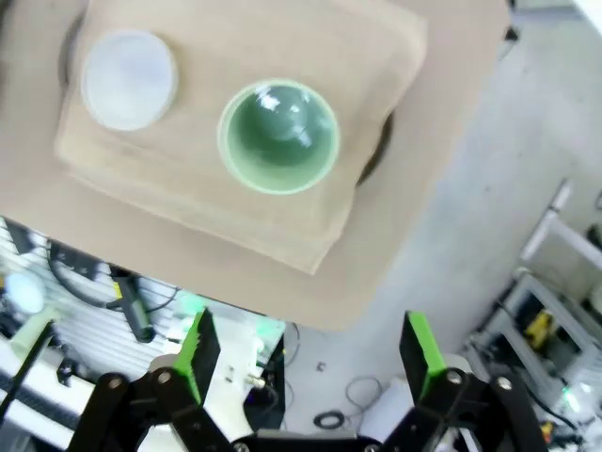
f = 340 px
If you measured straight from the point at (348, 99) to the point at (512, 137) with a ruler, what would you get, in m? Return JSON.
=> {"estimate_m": 1.32}
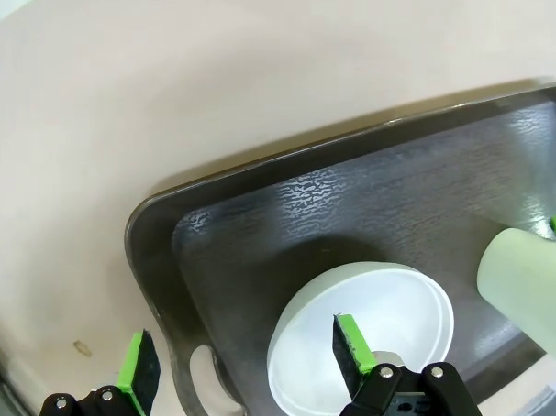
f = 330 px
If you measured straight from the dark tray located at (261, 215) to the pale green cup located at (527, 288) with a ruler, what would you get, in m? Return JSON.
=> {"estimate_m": 0.19}
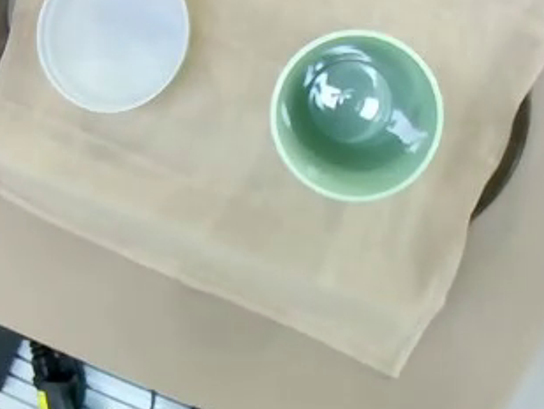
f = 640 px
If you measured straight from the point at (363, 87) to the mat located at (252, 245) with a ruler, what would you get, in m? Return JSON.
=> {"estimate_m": 0.15}
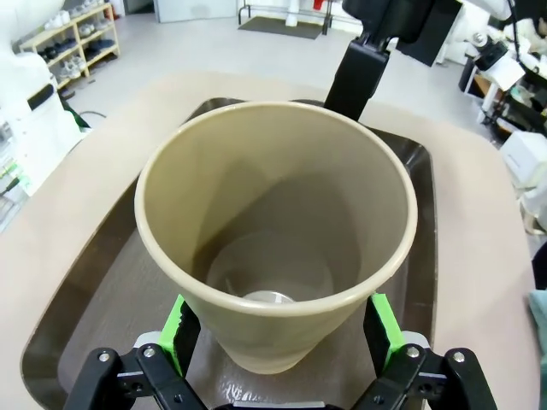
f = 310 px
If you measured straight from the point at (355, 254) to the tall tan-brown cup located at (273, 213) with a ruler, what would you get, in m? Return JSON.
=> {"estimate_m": 0.05}
